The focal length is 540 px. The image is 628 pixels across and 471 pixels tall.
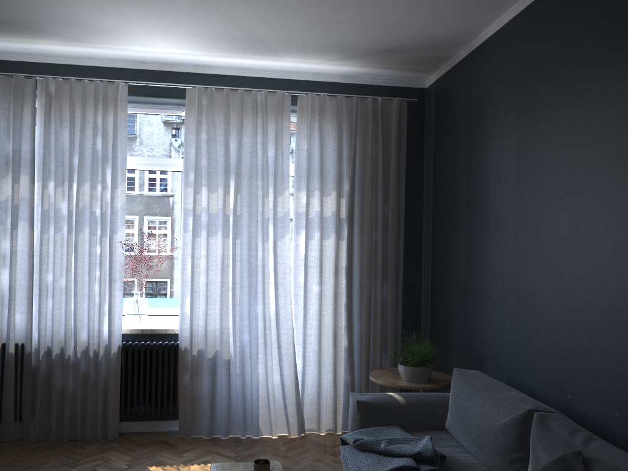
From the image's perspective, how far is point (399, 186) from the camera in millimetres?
4560

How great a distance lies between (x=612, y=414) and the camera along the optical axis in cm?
238

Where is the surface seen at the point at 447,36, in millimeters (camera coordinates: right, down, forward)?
(924, -1439, 3767)

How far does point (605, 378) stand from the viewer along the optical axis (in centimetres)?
244

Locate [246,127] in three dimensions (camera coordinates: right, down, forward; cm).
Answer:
(-54, -94, 439)

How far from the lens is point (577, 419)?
8.62 feet

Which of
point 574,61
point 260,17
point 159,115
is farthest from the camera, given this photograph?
point 159,115

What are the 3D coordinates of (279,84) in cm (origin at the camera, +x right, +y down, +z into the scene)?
(-29, -135, 460)

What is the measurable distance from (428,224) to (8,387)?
140 inches

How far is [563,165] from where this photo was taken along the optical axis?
278 centimetres

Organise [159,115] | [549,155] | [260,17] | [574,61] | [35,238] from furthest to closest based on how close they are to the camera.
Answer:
[159,115], [35,238], [260,17], [549,155], [574,61]

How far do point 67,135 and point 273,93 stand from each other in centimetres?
163

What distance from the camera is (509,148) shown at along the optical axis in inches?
131

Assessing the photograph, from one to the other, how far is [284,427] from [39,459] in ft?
5.86

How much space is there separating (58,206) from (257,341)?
6.06 ft

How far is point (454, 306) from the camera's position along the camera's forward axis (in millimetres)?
4105

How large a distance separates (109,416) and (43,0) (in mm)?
2943

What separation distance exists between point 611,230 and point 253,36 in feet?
8.71

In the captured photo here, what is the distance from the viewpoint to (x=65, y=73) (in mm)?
4348

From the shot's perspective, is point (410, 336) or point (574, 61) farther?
point (410, 336)

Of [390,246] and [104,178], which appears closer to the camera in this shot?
[104,178]

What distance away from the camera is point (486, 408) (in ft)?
9.18

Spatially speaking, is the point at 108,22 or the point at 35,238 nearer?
the point at 108,22
